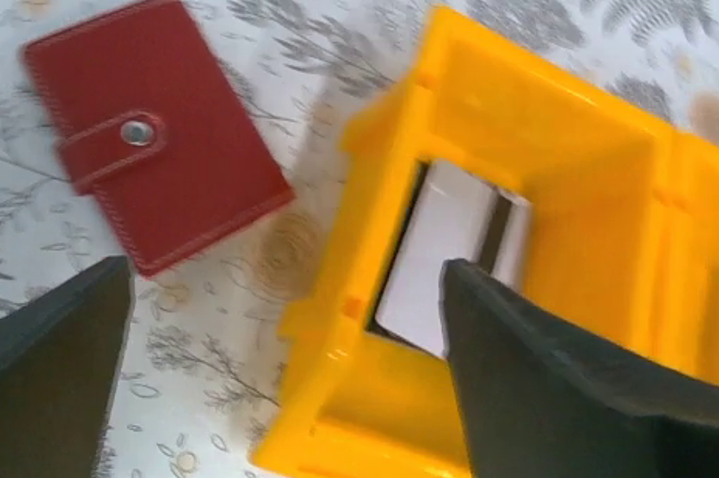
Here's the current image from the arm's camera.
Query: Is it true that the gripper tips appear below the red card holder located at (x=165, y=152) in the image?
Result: yes
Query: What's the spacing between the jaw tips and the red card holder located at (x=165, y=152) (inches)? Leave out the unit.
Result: 5
